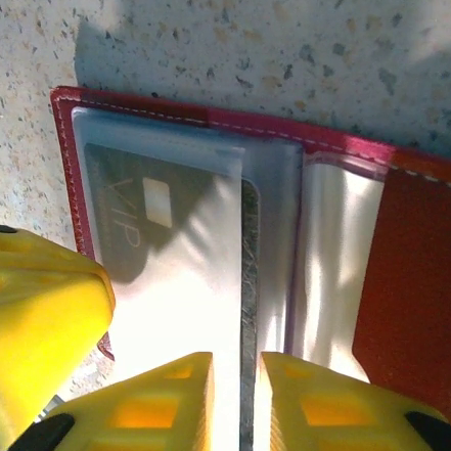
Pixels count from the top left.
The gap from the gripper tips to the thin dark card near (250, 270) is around 2.7 centimetres.
